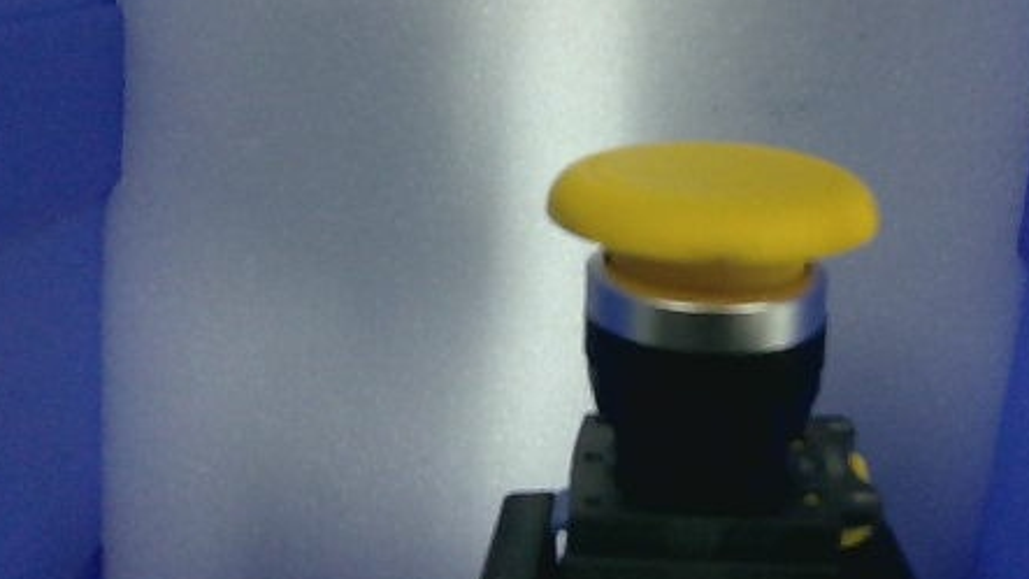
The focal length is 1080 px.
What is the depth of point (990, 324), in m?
0.214
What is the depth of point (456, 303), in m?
0.210
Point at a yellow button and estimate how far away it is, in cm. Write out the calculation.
Location: (700, 219)
Edges: (553, 219), (876, 219)
Size in pixels = 876 - 553 = 323 px
Real size ≈ 4.2 cm
Distance from the camera = focal length × real size / size in pixels = 1080 × 4.2 / 323 = 14.0 cm
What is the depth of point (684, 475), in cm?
12.9
